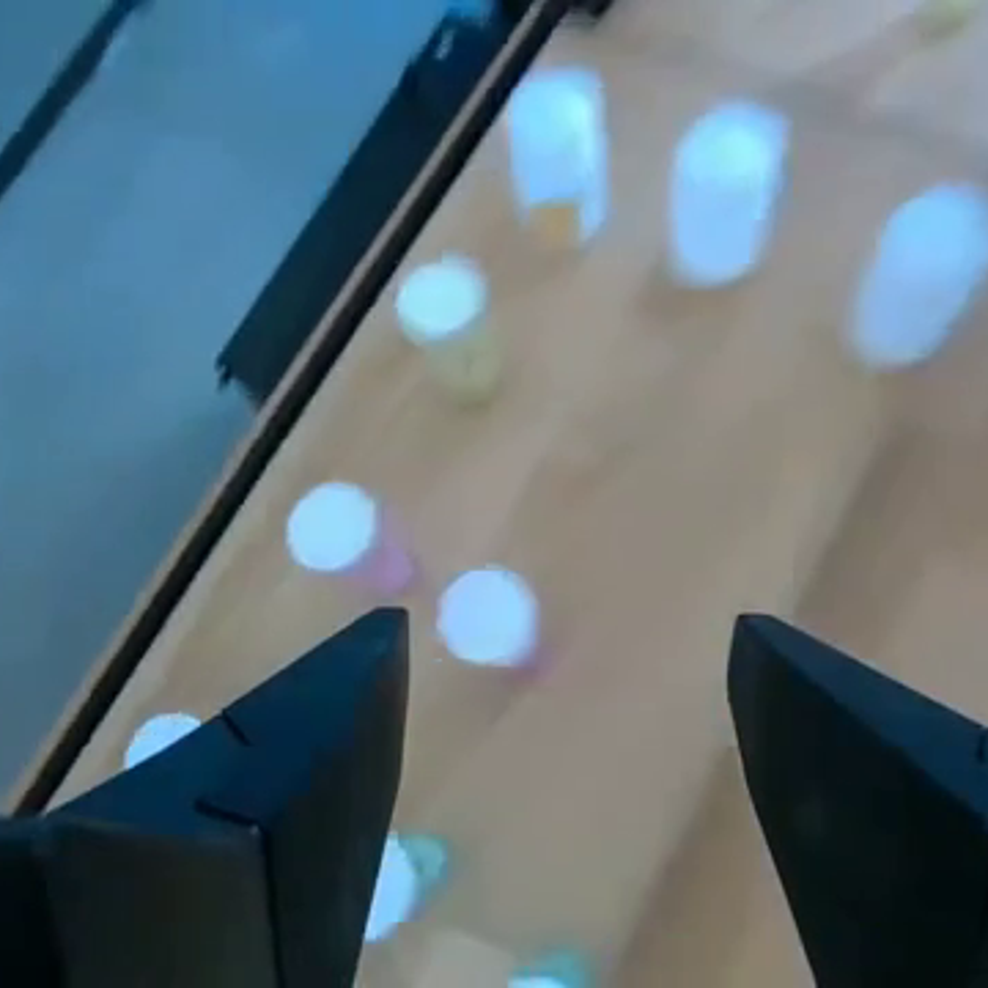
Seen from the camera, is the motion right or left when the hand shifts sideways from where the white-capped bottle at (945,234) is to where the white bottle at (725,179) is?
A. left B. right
A. left

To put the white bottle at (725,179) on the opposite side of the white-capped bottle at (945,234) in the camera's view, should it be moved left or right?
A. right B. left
A. right

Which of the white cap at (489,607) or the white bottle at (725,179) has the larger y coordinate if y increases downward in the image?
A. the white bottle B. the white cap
B. the white cap

